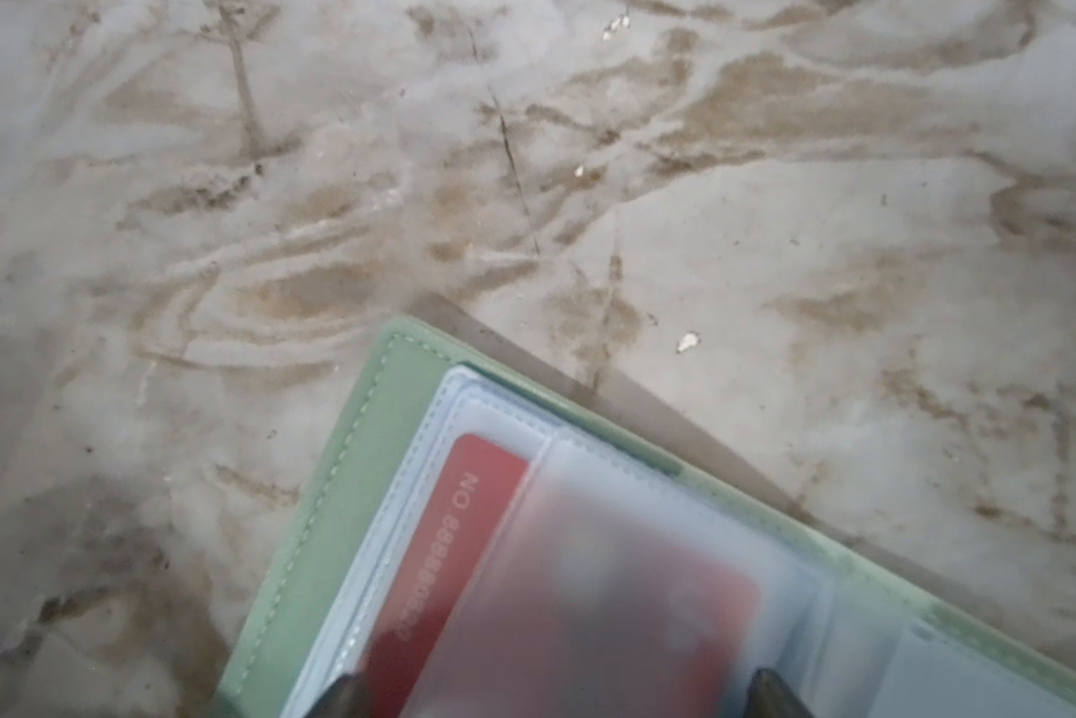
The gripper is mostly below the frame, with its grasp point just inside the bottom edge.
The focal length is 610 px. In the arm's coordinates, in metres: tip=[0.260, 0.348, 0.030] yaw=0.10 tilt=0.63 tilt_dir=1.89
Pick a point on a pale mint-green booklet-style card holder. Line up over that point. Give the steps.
Pale mint-green booklet-style card holder: pixel (559, 596)
Where the gripper would land: (551, 698)
Gap right in the image ~ 0.001 m
Gap up in the image ~ 0.014 m
Image right, in the arm's axes = (cos(yaw), sin(yaw)) = (cos(0.10), sin(0.10)) = (0.995, 0.100)
Image up, in the arm's axes = (-sin(yaw), cos(yaw)) = (-0.100, 0.995)
Move = gap right * image right + gap up * image up = 0.001 * (0.995, 0.100) + 0.014 * (-0.100, 0.995) = (0.000, 0.014) m
Target = tip + move = (0.260, 0.348) + (0.000, 0.014) = (0.260, 0.362) m
Distance to move = sqrt(0.000**2 + 0.014**2) = 0.014 m
Lined up to begin with (within 0.02 m)? 0.014 < 0.02, so yes
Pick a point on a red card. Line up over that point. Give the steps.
Red card: pixel (480, 471)
Where the gripper would land: (551, 698)
Gap right in the image ~ -0.012 m
Gap up in the image ~ 0.033 m
Image right, in the arm's axes = (cos(yaw), sin(yaw)) = (cos(0.10), sin(0.10)) = (0.995, 0.100)
Image up, in the arm's axes = (-sin(yaw), cos(yaw)) = (-0.100, 0.995)
Move = gap right * image right + gap up * image up = -0.012 * (0.995, 0.100) + 0.033 * (-0.100, 0.995) = (-0.015, 0.032) m
Target = tip + move = (0.260, 0.348) + (-0.015, 0.032) = (0.245, 0.380) m
Distance to move = sqrt((-0.015)**2 + 0.032**2) = 0.035 m
Lined up to begin with (within 0.02 m)? 0.035 >= 0.02, so no
